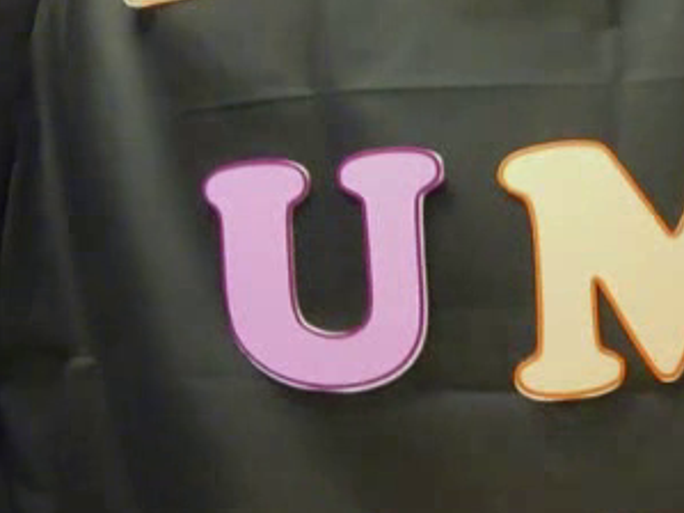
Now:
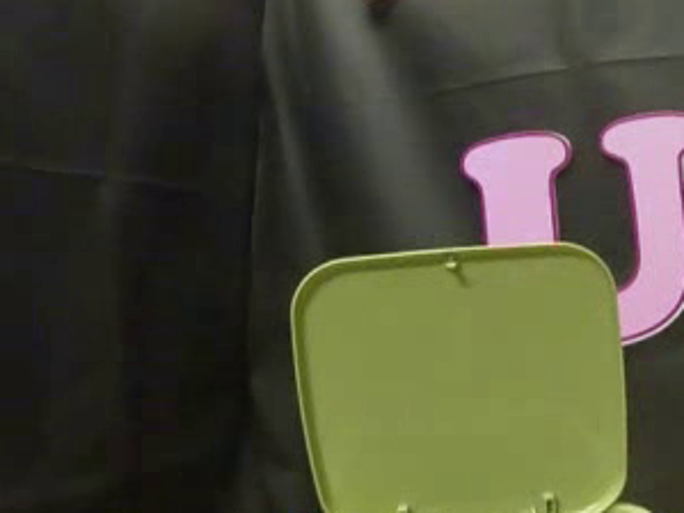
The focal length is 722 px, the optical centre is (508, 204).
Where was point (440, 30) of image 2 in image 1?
[198, 46]
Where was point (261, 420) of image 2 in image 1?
[11, 439]
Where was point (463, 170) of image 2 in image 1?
[204, 196]
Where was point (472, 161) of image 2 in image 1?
[213, 187]
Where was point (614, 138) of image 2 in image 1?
[352, 173]
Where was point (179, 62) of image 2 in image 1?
out of view
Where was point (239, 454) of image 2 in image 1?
out of view
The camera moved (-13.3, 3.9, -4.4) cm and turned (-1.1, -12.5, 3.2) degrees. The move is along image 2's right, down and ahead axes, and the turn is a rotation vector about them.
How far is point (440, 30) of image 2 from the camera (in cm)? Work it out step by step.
Match in image 1: (198, 46)
Lens distortion: too large to triangulate
Depth by eye ≈ 97.6 cm
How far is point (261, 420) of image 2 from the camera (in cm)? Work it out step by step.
Match in image 1: (11, 439)
Lens distortion: too large to triangulate
Depth by eye ≈ 96.5 cm
